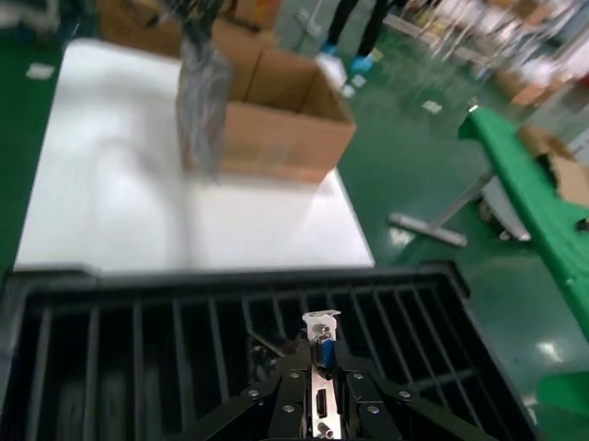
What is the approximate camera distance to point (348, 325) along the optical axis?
1.652 feet

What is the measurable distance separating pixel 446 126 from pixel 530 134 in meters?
1.735

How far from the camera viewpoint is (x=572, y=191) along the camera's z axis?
138.5cm

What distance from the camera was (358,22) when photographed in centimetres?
393.9

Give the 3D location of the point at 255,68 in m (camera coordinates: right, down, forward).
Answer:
(-0.093, -0.350, 0.815)

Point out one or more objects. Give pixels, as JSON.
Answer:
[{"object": "graphics card", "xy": [321, 368]}]

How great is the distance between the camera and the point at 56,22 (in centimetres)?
170.2

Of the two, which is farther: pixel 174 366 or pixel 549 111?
pixel 549 111

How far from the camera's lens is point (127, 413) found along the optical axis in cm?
41.8

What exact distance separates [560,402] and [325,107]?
0.961 meters

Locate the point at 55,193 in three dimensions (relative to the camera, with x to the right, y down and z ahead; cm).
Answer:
(-37.3, -4.6, 55.3)

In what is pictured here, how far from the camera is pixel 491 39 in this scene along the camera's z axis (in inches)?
184.13

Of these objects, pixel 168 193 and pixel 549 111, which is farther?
pixel 549 111

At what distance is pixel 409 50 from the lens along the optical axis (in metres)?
4.089

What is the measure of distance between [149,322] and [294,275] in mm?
181

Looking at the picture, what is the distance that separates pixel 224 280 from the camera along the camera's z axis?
1.381 feet

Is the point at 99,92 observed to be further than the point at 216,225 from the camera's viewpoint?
Yes

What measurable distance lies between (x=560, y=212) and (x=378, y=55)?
287.3cm
